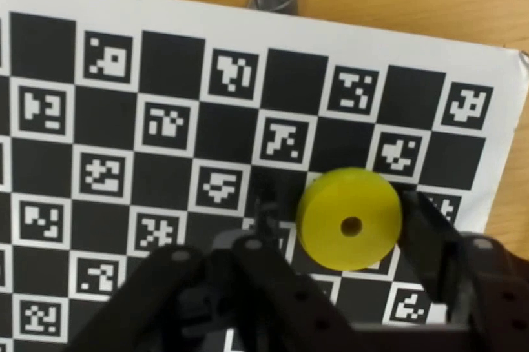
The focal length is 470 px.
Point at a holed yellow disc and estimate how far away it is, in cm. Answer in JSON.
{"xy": [347, 222], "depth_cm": 16.6}
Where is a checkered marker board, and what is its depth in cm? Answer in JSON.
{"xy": [75, 116], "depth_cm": 15.5}
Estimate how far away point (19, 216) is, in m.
0.165
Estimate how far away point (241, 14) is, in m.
0.148
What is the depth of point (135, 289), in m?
0.105
